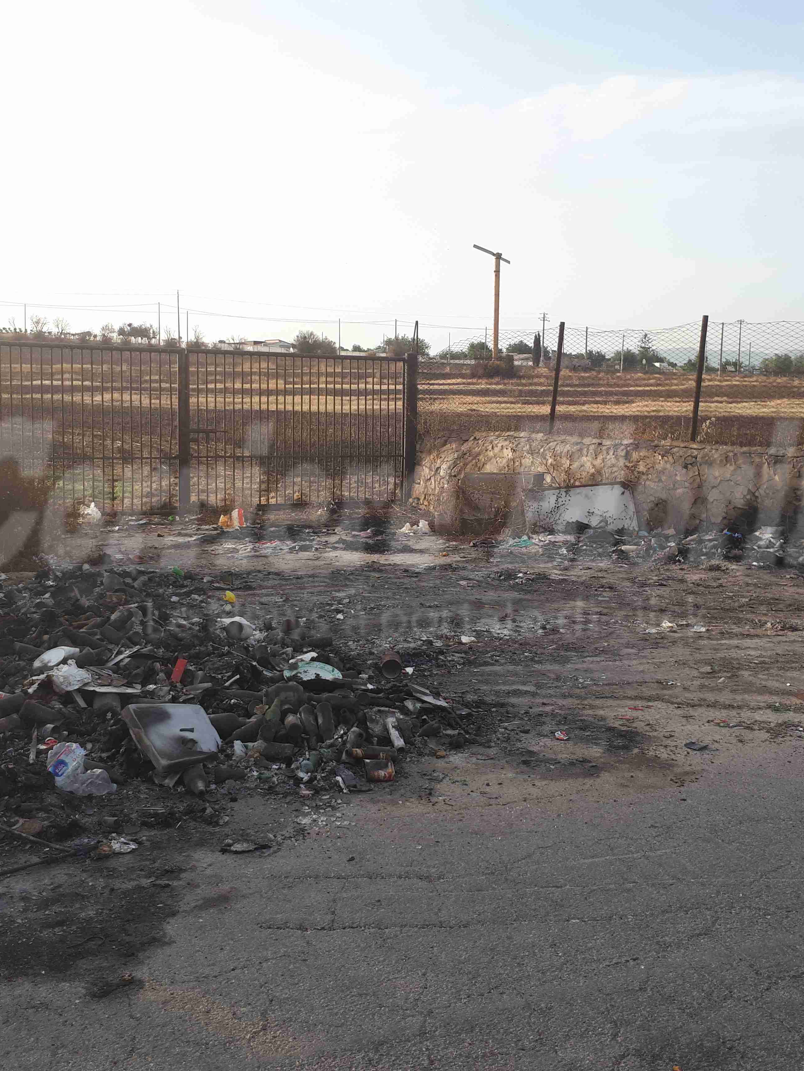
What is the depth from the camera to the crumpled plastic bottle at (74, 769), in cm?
448.8
